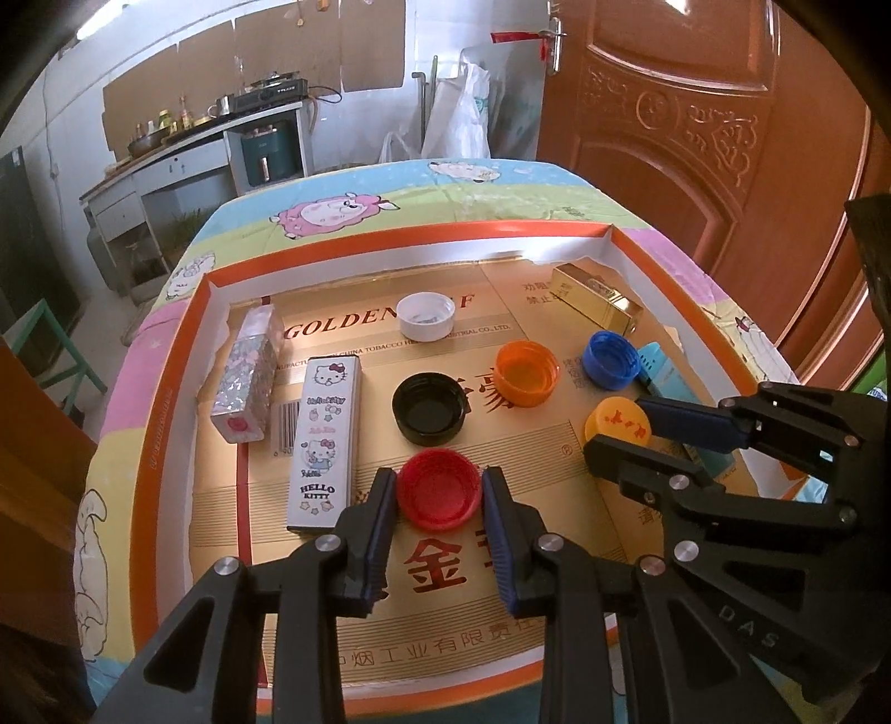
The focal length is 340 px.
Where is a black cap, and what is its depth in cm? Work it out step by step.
Pixel: (429, 410)
Edge pixels: (395, 420), (466, 397)
Apparent span = sqrt((466 - 395)^2 + (420 - 397)^2) = 75 px
Actual span ≈ 3.0 cm
Depth = focal length * actual span / apparent span = 340 * 3.0 / 75 = 13.6 cm
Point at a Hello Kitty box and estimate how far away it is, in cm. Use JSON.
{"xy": [327, 445], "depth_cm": 12.4}
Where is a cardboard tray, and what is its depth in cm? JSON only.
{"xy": [166, 401], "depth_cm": 12.3}
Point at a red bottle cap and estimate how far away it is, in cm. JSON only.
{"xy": [437, 503], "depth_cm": 12.1}
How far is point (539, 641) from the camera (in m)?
0.093
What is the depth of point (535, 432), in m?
0.144
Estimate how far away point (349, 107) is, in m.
1.279
